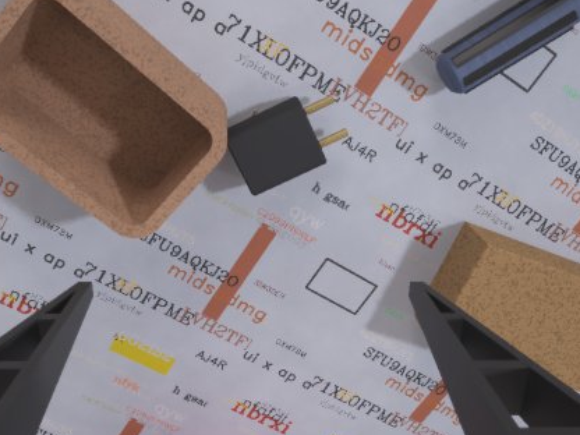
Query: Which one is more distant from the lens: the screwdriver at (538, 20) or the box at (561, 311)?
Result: the box
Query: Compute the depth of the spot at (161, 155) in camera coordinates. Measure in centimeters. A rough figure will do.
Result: 31 cm
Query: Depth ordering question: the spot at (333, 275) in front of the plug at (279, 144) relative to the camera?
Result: no
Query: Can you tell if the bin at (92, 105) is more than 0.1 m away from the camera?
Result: yes
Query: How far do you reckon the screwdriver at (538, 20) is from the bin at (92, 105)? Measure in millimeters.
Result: 220 mm
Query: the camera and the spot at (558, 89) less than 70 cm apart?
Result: yes
